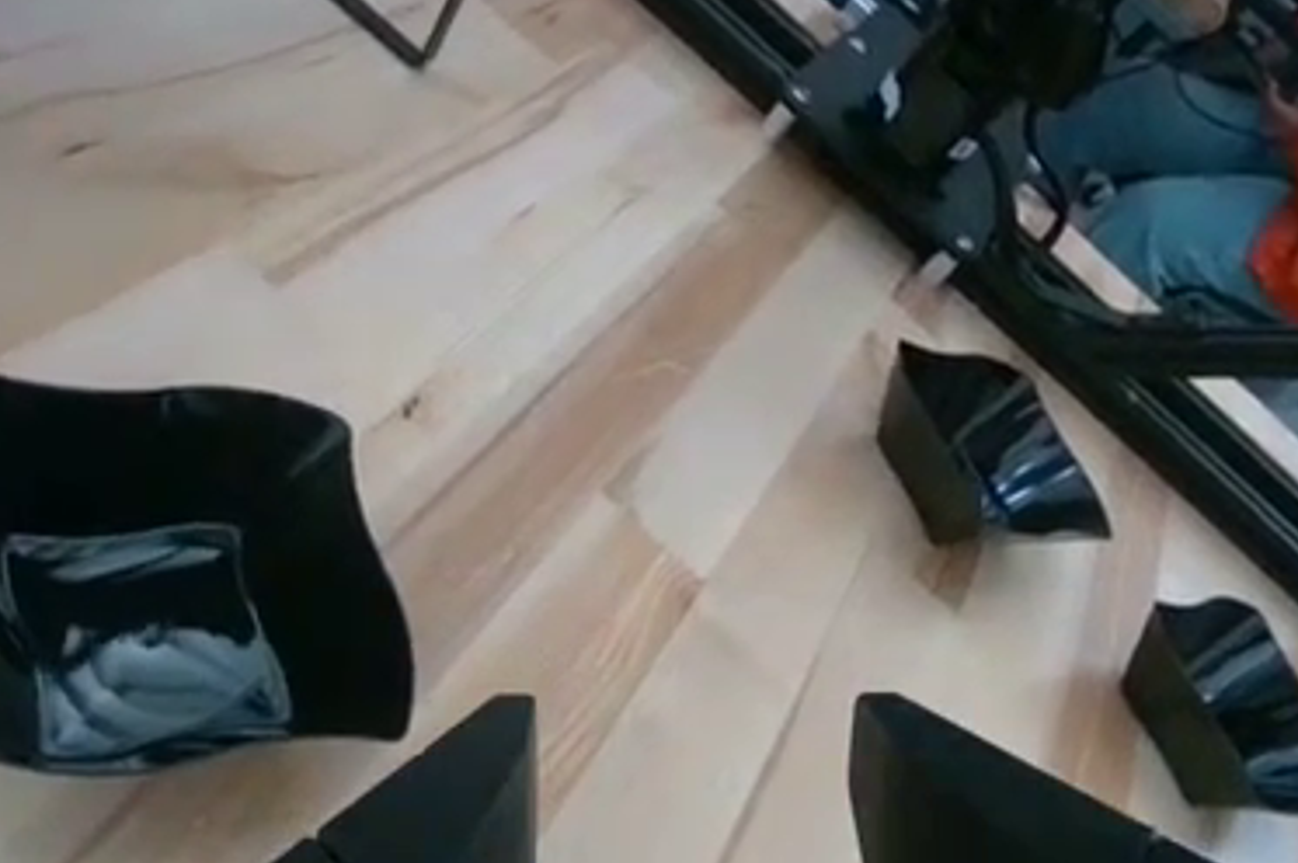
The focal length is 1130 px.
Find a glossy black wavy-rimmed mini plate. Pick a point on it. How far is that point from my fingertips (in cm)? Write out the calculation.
Where the fingertips would meet: pixel (703, 755), depth ≈ 11.0 cm
Glossy black wavy-rimmed mini plate: pixel (1254, 749), depth ≈ 42.9 cm
Forward = object depth − fingertip depth = 42.9 − 11.0 = 31.9 cm
Right of the fingertips ≈ 24.2 cm
Down from the fingertips ≈ 5.5 cm
Total distance = √(forward² + right² + down²) = √(31.9² + 24.2² + 5.5²) = 40.4 cm
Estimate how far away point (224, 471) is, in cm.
26.2
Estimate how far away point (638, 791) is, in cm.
30.0
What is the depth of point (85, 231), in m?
0.304
